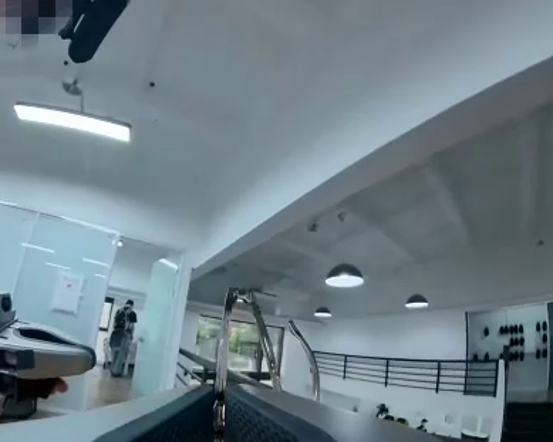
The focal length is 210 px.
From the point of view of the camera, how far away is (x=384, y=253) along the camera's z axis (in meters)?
5.529

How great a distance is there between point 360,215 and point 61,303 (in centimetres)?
500.2

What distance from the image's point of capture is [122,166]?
272.8 centimetres

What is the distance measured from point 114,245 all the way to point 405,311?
766.8 centimetres

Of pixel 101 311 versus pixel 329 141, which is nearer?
pixel 329 141

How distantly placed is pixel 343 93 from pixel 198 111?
185.5 cm

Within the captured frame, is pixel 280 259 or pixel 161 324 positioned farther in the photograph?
pixel 280 259

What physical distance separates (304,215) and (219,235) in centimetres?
120.6

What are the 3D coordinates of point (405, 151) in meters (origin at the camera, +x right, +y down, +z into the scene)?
(0.616, -0.347, 1.011)

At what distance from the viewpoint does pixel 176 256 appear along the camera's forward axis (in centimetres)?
292.5

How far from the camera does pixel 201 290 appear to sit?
557.8cm

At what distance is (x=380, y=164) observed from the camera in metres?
1.105

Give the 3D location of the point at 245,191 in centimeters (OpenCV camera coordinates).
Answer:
(-31.3, -31.2, 224.0)

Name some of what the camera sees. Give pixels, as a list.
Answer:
- glasses (221,337)

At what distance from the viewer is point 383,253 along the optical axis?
5528 mm

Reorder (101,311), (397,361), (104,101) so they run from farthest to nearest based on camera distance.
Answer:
(397,361) > (104,101) > (101,311)

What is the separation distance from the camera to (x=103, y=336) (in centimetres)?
360.0

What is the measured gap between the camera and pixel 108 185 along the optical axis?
2.538 m
